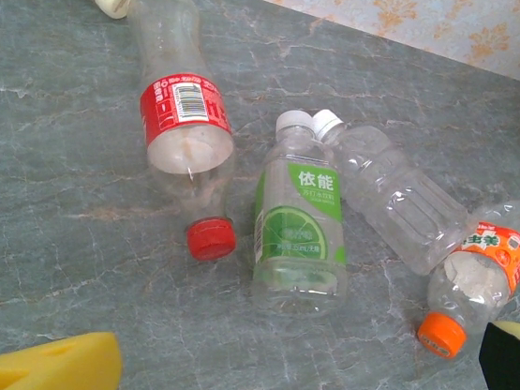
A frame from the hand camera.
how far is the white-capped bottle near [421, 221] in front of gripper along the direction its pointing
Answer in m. 0.169m.
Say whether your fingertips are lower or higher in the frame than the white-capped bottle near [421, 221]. Lower.
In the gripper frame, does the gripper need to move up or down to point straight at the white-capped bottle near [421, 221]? Down.
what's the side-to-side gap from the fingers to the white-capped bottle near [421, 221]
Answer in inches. 3.5in to the right.
